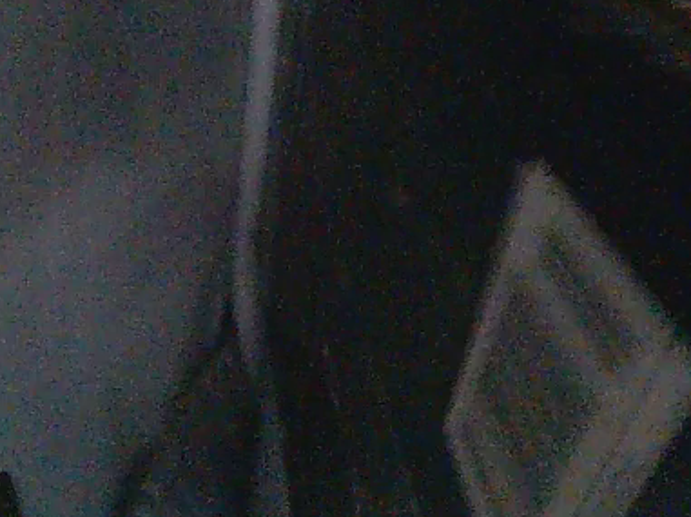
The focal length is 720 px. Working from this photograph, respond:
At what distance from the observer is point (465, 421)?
3.88 inches

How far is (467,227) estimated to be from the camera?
0.319 ft

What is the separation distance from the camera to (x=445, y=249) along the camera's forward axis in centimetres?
10.3

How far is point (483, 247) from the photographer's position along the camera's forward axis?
9.4 cm

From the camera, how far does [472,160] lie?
0.314 ft

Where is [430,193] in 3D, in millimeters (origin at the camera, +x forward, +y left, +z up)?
(107, -12, 10)

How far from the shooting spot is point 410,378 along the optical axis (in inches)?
4.51

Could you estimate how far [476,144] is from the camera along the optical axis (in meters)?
0.10

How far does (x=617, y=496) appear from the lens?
7.2 centimetres

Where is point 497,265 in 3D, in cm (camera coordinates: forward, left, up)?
(9.1, -1.9, -0.1)

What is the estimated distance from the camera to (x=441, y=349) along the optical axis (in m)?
0.10
